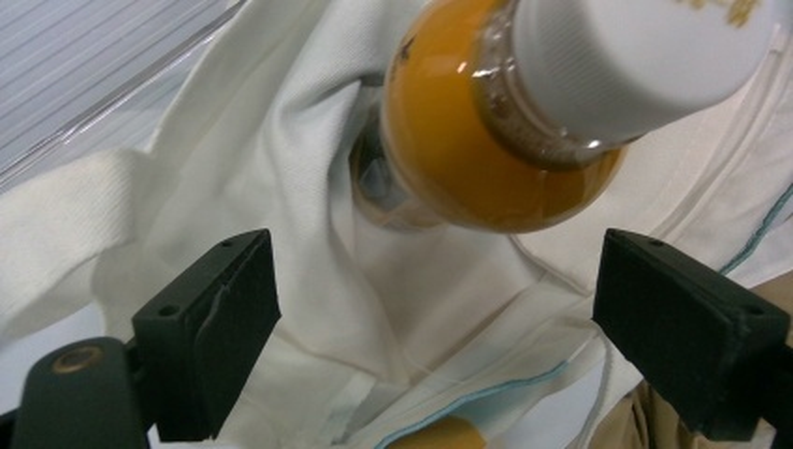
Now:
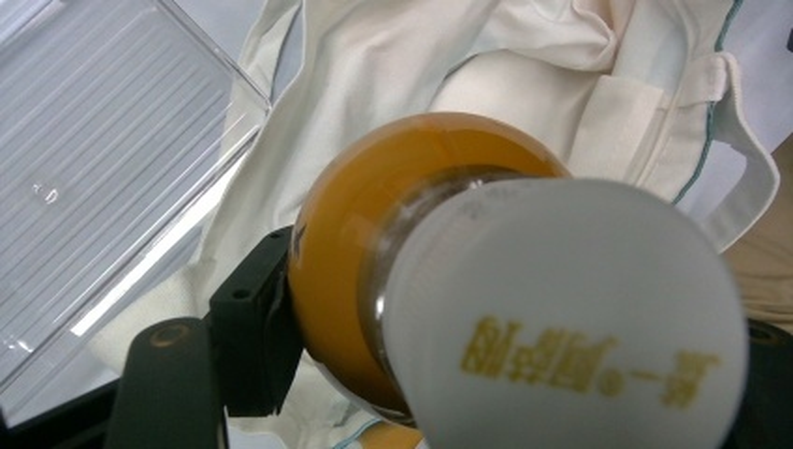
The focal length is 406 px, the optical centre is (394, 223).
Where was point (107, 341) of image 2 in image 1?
out of view
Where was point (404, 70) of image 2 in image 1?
out of view
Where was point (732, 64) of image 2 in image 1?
out of view
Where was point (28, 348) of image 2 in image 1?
out of view
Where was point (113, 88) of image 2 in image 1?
out of view
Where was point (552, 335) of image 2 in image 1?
moved
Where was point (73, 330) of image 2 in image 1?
out of view
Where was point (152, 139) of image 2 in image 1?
[118, 44]
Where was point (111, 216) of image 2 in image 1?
[46, 136]
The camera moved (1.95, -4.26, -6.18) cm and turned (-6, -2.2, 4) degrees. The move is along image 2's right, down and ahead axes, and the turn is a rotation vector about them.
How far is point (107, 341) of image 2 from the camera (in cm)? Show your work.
In image 1: out of view, so can't triangulate
Depth by eye ≈ 15.3 cm
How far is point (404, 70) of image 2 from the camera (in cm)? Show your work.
In image 1: out of view, so can't triangulate
Depth by eye ≈ 19.9 cm
